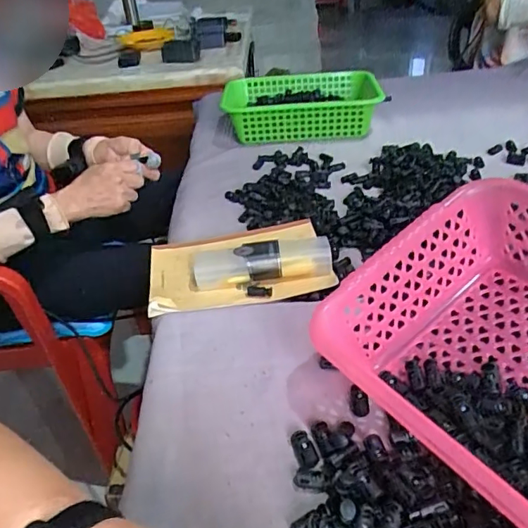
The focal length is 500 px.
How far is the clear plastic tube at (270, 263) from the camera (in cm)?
58.1
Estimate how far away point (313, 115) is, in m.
0.965
